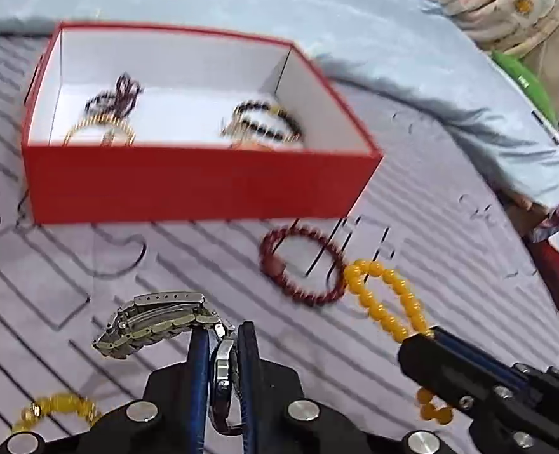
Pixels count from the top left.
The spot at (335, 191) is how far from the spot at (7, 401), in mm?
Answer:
Somewhere around 240 mm.
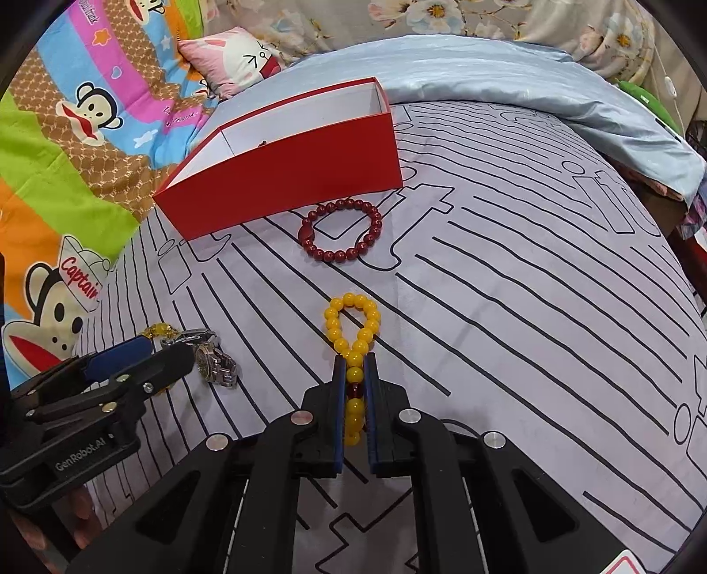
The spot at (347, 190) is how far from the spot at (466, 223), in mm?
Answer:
Somewhere around 97 mm.
